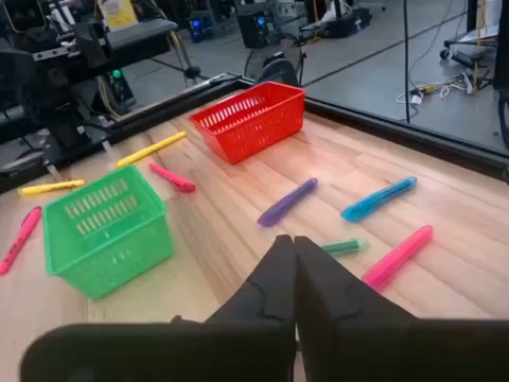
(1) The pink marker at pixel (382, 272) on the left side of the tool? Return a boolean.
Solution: false
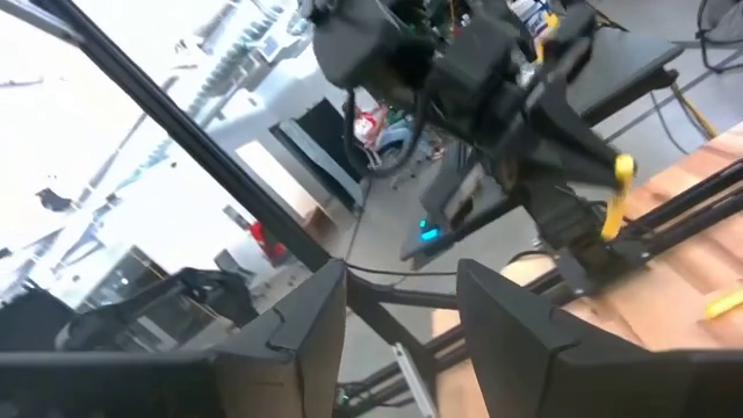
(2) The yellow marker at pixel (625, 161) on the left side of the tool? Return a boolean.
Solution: false
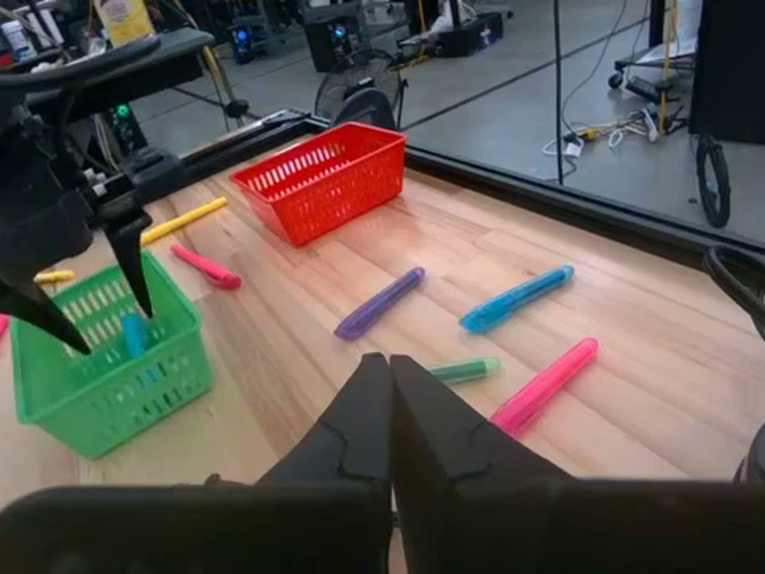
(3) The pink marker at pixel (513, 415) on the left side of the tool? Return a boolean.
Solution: false
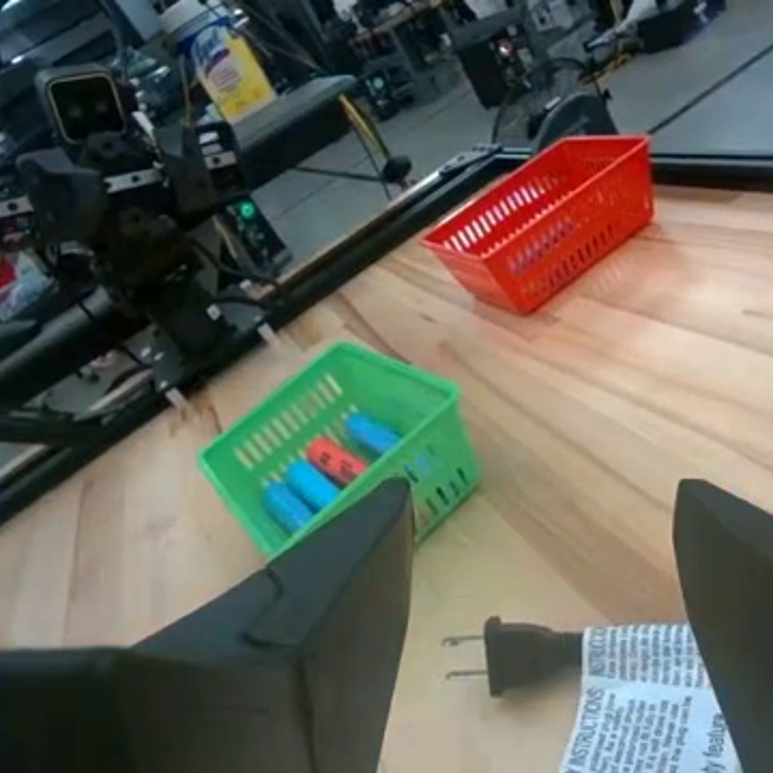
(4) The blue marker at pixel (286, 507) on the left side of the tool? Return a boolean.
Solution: true
